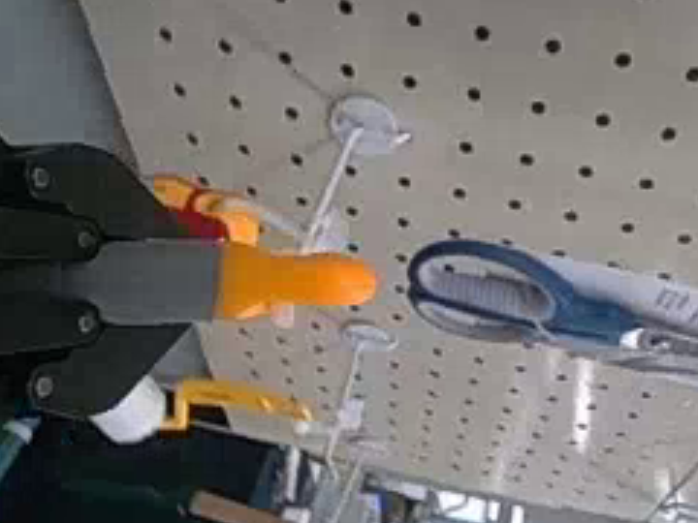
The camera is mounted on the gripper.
is the camera less than 20 centimetres away from the point at (74,18)
Yes or no?

No.

the camera and the point at (565,53) more than 10 centimetres apart? Yes or no?

Yes.

What distance is the point at (114,123) from the camera at?

The camera sees the point at (114,123) at a depth of 40.5 centimetres.

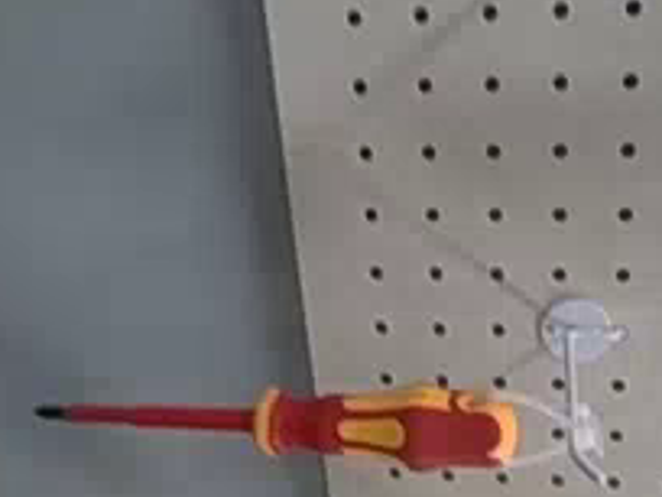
is the camera less than 50 centimetres away from the point at (472,147)
Yes or no?

Yes.

the camera and the point at (212,316) more than 26 centimetres apart? Yes or no?

Yes.

What distance is the point at (319,82) from the camera at?

The camera sees the point at (319,82) at a depth of 31.5 centimetres.

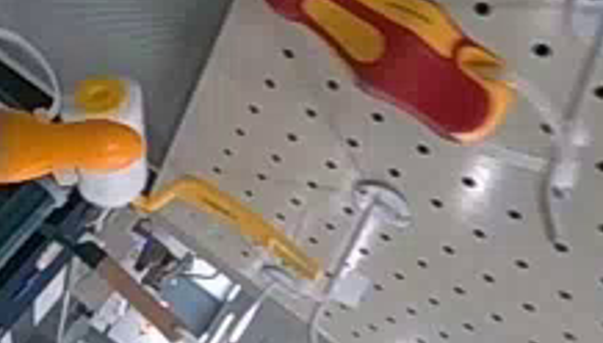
is the camera less than 20 centimetres away from the point at (524,322)
Yes or no?

No.

the camera and the point at (524,208) more than 23 centimetres apart? Yes or no?

Yes.

What distance is the point at (507,114) from the camera at?

The camera sees the point at (507,114) at a depth of 28.6 centimetres.

